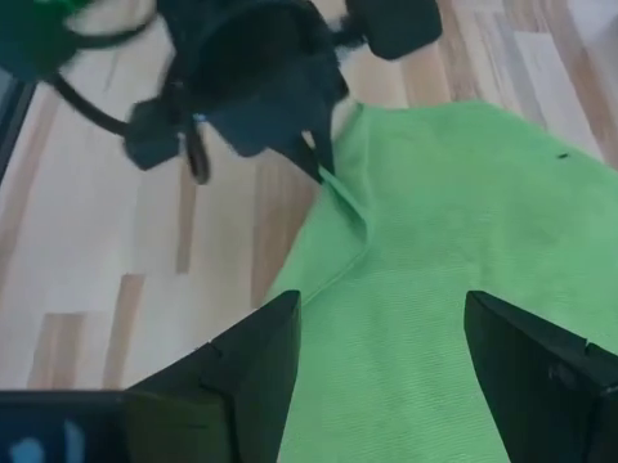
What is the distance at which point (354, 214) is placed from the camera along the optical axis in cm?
31.3

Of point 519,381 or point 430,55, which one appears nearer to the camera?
point 519,381

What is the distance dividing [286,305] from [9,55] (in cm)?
13.8

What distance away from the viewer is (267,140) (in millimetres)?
231

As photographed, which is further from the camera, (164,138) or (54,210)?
(54,210)

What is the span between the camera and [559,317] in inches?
11.31

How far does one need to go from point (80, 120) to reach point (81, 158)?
4.0 centimetres

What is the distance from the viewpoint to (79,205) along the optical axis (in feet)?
1.05

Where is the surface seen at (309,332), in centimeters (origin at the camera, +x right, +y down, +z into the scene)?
(0.1, 6.7, 28.0)

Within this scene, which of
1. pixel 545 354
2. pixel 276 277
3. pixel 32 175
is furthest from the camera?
pixel 32 175

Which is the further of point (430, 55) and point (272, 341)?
point (430, 55)

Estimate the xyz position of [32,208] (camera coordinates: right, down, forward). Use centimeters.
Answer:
(-19.8, -1.6, 31.7)

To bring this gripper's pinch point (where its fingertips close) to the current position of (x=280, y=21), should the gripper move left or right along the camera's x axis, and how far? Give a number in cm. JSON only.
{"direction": "left", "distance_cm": 3.2}

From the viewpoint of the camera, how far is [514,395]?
0.256ft

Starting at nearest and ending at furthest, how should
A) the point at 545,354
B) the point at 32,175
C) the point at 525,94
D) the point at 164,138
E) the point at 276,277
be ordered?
the point at 545,354, the point at 164,138, the point at 276,277, the point at 32,175, the point at 525,94

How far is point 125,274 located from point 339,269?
0.481 ft

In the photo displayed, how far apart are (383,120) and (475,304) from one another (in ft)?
0.96

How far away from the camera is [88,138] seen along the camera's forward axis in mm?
348

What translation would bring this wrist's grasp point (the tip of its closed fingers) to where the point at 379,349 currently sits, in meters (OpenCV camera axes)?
(0.027, 0.059, 0.168)

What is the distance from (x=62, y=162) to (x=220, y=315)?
0.585 feet

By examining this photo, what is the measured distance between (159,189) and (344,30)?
18.7 centimetres

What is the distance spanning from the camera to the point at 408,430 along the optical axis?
0.25 metres

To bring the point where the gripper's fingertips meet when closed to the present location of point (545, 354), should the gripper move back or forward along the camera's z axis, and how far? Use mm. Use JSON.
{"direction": "back", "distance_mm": 40}

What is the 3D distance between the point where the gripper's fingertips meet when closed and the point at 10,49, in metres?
0.15

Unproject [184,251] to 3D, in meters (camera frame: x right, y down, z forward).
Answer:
(-0.087, 0.014, 0.305)

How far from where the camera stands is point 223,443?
5.7 cm

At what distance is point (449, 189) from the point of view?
0.34 metres
